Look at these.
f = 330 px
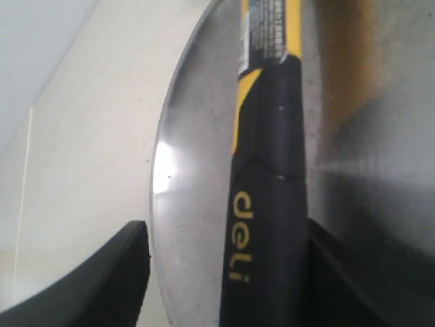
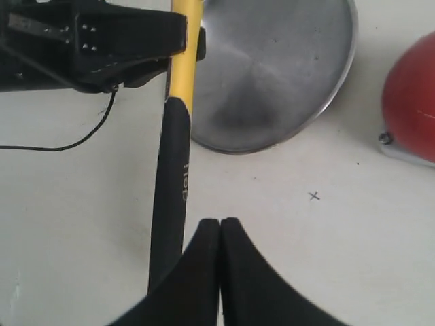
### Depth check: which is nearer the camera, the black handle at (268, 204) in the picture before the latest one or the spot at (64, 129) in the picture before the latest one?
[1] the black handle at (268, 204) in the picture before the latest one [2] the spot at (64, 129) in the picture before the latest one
1

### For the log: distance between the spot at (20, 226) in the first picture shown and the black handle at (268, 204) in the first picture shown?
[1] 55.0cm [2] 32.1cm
1

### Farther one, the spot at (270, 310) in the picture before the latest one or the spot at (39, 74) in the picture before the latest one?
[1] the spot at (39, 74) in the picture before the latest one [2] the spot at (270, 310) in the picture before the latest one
1

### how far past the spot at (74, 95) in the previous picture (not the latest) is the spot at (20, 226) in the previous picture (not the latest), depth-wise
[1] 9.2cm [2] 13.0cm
2

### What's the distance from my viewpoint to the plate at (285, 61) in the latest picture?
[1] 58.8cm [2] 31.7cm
2

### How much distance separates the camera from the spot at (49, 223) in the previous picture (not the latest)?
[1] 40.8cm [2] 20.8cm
1

